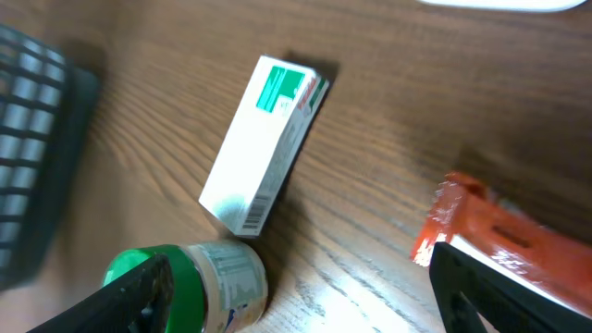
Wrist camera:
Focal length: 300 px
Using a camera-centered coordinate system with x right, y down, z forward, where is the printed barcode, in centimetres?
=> (-2.1, 2.4, 20.4)
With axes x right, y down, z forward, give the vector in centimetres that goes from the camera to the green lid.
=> (-5.4, 7.7, 15.1)
